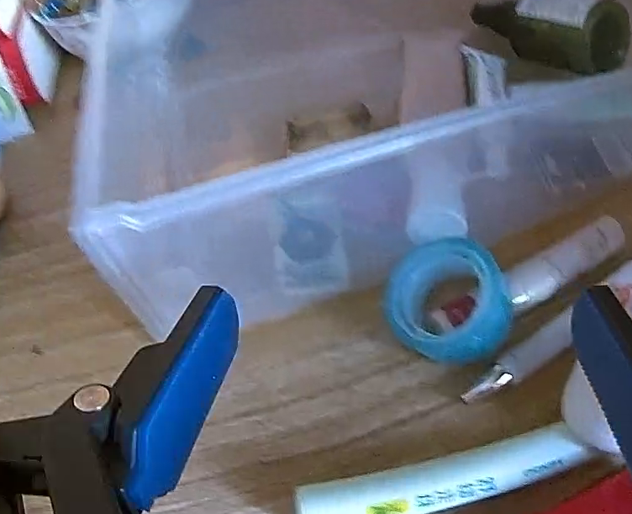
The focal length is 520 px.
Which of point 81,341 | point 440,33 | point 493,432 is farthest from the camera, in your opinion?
point 440,33

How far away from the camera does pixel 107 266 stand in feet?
0.411

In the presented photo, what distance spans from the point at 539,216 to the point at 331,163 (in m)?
0.104

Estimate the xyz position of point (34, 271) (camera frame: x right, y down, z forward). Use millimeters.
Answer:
(-124, 12, 204)

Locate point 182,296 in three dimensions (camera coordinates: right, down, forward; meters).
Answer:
(-0.039, 0.012, 0.149)

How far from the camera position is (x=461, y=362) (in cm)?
16.6

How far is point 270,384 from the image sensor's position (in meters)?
0.170

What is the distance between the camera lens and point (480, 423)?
0.153 m

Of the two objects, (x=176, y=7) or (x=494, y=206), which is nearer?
(x=494, y=206)

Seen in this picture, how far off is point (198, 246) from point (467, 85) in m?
0.159

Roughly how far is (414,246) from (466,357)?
0.041 meters

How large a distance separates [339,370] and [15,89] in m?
0.221

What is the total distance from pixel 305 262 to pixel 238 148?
0.316ft

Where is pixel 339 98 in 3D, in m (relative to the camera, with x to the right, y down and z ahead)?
(0.010, -0.077, 0.244)

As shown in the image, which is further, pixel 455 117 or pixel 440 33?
pixel 440 33

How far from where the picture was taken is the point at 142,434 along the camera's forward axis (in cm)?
7.6

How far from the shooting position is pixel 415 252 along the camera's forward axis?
0.546 feet

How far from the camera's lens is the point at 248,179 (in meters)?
0.120

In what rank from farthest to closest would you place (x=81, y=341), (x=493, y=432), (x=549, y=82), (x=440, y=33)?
(x=440, y=33), (x=549, y=82), (x=81, y=341), (x=493, y=432)

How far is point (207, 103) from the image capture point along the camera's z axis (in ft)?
0.825

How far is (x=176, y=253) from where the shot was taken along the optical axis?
13.1cm

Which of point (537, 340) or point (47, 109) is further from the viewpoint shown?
point (47, 109)

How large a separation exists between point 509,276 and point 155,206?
4.53 inches
